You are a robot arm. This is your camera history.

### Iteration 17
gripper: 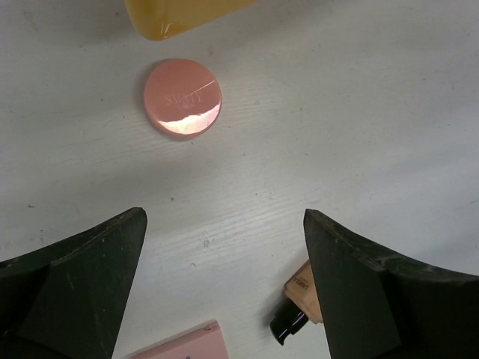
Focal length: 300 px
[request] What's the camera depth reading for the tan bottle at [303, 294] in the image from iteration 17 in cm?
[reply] 23.4

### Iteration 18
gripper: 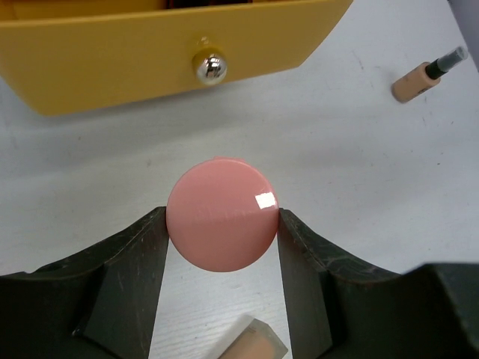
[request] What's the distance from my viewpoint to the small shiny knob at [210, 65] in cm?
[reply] 18.7
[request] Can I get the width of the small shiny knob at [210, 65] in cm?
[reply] 2.2
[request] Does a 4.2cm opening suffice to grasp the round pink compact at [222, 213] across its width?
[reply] No.
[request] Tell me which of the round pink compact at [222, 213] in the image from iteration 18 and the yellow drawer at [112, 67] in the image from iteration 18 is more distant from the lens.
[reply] yellow drawer
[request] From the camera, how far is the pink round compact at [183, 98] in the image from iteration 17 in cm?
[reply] 20.7
